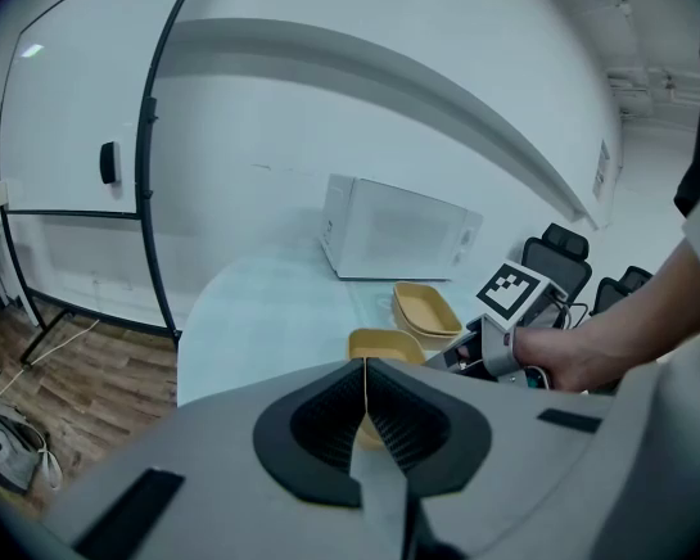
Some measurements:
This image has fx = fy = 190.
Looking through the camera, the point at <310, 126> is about twenty-four inches away.
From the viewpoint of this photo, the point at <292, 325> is thirteen inches away.
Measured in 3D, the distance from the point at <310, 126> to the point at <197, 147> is eighteen inches.
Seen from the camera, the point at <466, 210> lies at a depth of nineteen inches.
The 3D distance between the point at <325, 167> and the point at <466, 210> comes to twenty-two inches.
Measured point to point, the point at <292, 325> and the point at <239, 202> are twenty-five inches apart.
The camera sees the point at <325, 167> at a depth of twenty-eight inches.
